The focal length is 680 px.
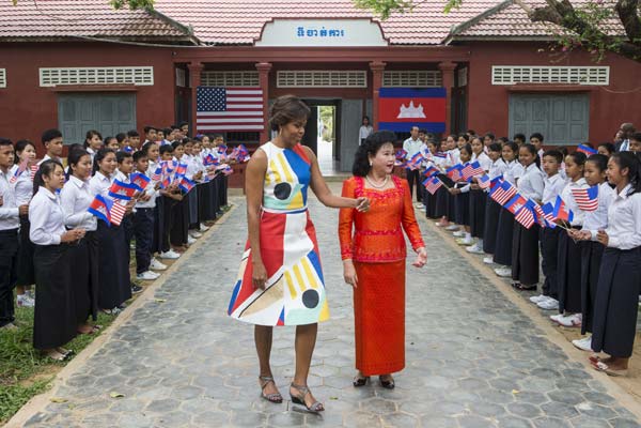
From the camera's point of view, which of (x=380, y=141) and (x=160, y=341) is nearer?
(x=380, y=141)

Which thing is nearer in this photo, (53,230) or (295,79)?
(53,230)

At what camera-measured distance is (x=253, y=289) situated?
14.1ft

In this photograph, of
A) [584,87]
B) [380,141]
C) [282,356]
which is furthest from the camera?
[584,87]

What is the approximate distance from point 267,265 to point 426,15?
15.8 metres

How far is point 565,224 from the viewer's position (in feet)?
19.5

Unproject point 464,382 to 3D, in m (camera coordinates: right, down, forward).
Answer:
(1.04, 1.21, 4.94)

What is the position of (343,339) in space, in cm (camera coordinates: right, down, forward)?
(20, 109, 593)

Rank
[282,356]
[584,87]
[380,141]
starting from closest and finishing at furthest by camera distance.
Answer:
[380,141], [282,356], [584,87]

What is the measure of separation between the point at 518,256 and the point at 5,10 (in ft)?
51.7

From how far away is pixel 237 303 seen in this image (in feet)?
14.3

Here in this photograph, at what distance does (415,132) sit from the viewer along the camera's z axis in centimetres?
1527

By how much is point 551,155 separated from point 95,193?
4530 mm

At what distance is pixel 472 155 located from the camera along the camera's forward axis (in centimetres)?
1093

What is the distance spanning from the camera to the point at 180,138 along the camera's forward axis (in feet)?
40.9

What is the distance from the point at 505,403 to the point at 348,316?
7.66 ft

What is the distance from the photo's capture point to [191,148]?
11031mm

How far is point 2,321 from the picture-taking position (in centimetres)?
630

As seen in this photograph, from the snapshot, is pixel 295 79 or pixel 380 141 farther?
pixel 295 79

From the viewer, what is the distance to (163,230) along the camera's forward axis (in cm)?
939

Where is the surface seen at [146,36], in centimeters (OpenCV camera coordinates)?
(-423, -431, 1669)

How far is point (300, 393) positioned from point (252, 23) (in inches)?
612

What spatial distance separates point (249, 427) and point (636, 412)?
2486 mm
